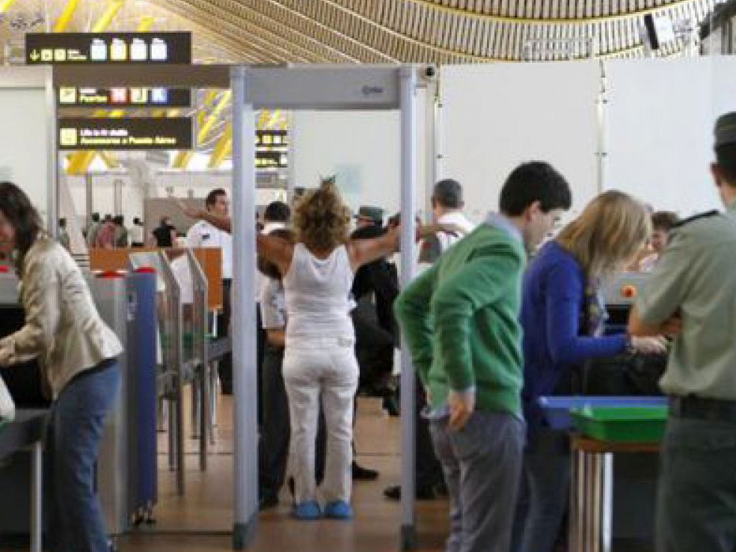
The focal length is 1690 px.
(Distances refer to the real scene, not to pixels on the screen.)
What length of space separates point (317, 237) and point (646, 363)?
1.98m

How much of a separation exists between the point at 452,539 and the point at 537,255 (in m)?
0.95

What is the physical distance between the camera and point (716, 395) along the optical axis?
3.58m

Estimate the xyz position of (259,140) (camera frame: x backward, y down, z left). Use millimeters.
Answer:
(-33260, -2674, 2129)

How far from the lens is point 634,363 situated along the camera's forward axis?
6.02 metres

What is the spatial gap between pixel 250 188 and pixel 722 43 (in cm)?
778

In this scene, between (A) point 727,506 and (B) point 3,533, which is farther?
(B) point 3,533

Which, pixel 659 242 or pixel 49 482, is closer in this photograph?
pixel 49 482

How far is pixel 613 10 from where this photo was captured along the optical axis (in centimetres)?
2311

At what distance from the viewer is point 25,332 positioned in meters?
5.77

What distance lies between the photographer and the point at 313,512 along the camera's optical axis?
7841mm

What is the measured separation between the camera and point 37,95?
11101mm

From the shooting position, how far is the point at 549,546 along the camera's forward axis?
16.6 feet

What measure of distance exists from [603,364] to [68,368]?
1.92m

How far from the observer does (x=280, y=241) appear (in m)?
7.60

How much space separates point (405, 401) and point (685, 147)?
17.1ft

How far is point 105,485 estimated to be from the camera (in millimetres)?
7013

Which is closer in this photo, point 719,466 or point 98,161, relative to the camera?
point 719,466

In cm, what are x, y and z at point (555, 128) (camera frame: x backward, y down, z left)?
(-1176, -102, -130)

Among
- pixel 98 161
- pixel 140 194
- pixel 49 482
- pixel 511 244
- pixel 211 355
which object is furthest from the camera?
pixel 98 161

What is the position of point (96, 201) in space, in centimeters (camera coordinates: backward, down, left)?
(-3677, -163, 592)

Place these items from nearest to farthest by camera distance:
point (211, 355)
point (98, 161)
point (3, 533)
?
point (3, 533)
point (211, 355)
point (98, 161)

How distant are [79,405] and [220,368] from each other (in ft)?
24.7
